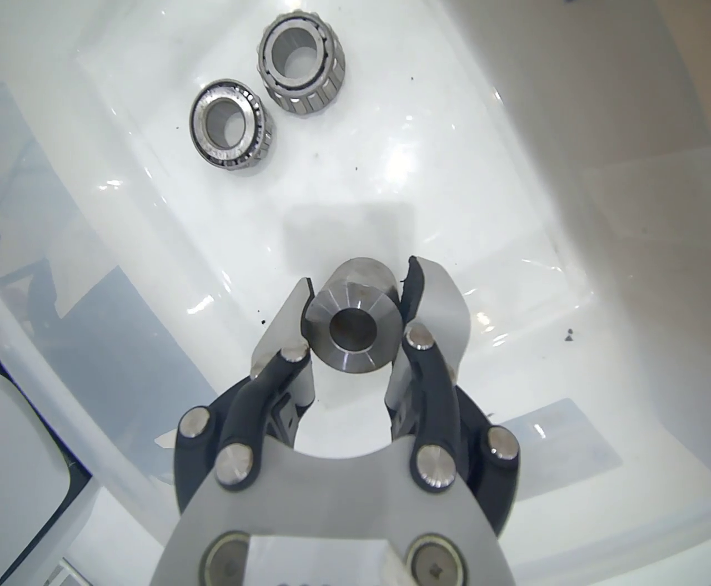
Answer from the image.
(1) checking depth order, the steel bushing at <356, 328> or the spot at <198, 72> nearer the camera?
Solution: the steel bushing at <356, 328>
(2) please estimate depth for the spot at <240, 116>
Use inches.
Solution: 5.0 in
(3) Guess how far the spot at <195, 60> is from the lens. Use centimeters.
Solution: 12.7 cm
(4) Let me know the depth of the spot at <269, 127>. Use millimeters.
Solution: 126 mm
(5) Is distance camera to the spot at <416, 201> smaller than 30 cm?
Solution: yep
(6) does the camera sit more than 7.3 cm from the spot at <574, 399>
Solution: yep
